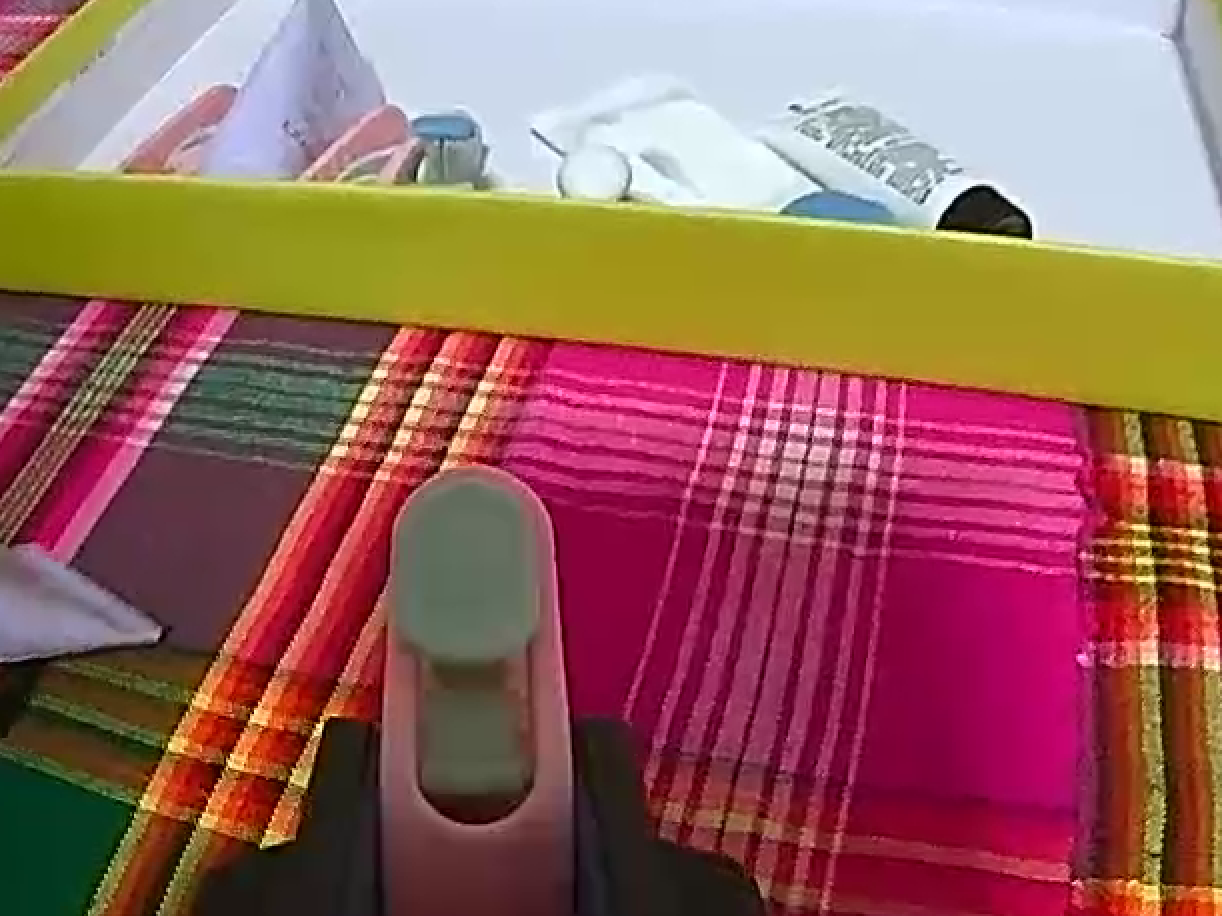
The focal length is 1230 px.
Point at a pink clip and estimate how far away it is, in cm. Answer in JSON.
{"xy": [483, 845], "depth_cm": 10.7}
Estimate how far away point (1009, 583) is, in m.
0.172
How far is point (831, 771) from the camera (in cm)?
15.7
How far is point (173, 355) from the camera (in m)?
0.244
